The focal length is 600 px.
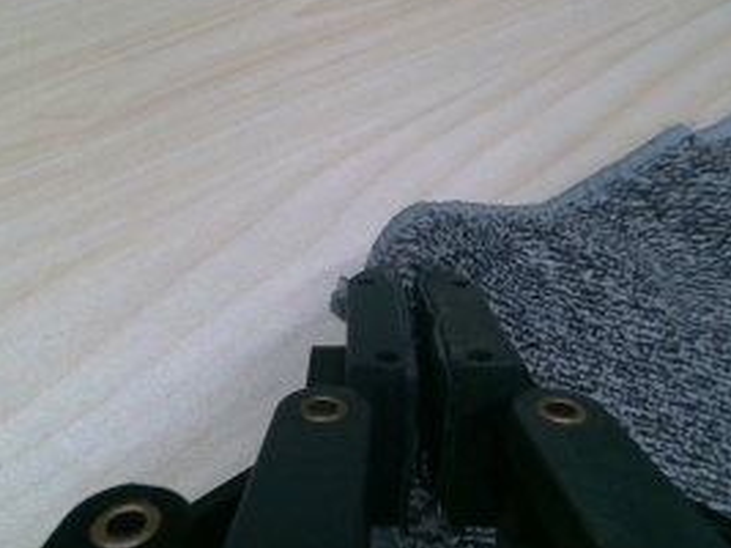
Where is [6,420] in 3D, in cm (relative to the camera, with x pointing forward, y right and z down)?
(12.0, -7.4, 3.0)

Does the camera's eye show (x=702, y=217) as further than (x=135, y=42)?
No

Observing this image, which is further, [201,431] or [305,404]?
[201,431]

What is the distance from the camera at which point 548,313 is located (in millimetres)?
129

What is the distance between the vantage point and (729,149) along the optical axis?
0.172m

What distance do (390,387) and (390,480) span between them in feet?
0.042

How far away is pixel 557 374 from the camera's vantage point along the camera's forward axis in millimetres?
119

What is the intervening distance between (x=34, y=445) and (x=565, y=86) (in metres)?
0.171

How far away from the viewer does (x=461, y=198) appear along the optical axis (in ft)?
0.518

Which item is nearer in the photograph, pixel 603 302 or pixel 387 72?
pixel 603 302

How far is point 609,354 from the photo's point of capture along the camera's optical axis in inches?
4.84

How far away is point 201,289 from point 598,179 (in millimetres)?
108

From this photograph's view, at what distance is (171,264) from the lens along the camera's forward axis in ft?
0.465

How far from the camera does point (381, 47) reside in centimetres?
18.7

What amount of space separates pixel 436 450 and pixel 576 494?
0.089ft

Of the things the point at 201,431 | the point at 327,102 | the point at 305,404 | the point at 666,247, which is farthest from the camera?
the point at 327,102

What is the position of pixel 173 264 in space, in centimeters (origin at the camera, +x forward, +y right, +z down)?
(14.2, -4.6, -0.2)

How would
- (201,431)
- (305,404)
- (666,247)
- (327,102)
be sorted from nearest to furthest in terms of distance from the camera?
1. (305,404)
2. (201,431)
3. (666,247)
4. (327,102)

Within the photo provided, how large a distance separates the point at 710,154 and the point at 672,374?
0.266 ft

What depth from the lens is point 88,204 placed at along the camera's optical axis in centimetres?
14.9

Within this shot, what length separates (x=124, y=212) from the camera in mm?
149

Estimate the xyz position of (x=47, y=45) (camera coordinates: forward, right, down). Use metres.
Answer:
(0.178, -0.096, -0.069)

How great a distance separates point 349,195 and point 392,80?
46 mm
